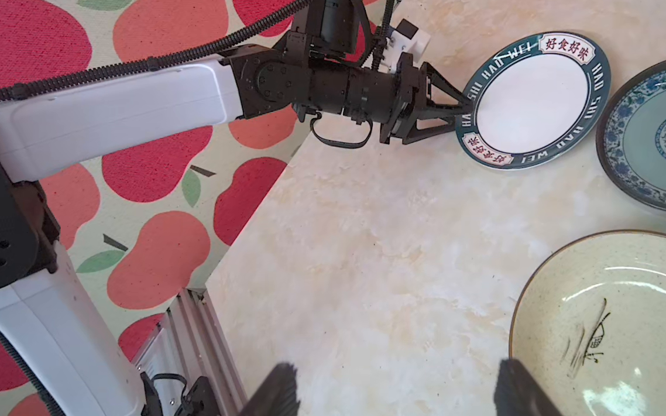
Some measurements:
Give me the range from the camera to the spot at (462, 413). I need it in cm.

35.9 cm.

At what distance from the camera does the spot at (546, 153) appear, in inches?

14.8 in.

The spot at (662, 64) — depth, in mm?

316 mm.

